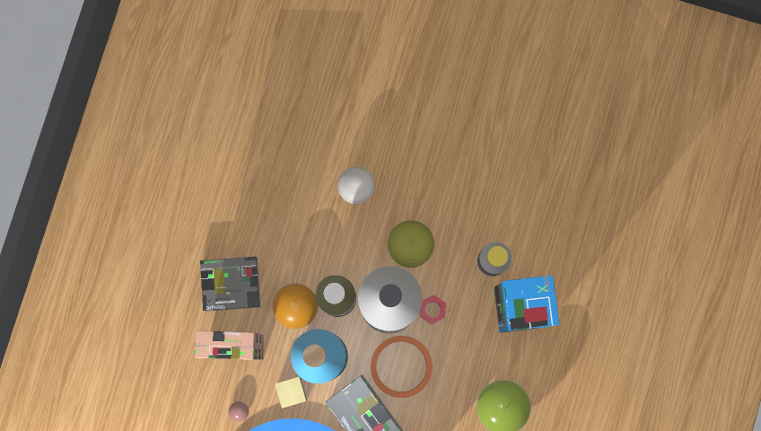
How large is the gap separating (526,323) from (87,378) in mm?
681

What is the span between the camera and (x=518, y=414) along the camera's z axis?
207.2 cm

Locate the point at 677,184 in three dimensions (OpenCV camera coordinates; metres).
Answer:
(0.458, -0.048, 2.178)

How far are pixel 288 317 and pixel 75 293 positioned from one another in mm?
338

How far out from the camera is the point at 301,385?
2115 millimetres

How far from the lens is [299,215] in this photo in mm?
2172

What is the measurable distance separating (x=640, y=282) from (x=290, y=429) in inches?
22.82

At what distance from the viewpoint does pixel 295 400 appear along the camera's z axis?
2.11m

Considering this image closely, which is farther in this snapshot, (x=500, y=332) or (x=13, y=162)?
(x=13, y=162)

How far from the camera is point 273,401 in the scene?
2.14 metres

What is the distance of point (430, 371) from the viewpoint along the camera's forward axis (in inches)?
83.63

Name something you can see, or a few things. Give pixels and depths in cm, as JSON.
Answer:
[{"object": "bottle", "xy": [389, 299], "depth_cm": 184.9}]

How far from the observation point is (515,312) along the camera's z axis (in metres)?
1.97

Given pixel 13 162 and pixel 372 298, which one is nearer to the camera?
pixel 372 298

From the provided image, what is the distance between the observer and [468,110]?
2189mm

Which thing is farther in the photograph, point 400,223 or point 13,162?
point 13,162

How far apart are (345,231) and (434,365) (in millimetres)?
248

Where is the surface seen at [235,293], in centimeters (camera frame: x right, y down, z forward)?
(-21.9, 11.7, 213.2)
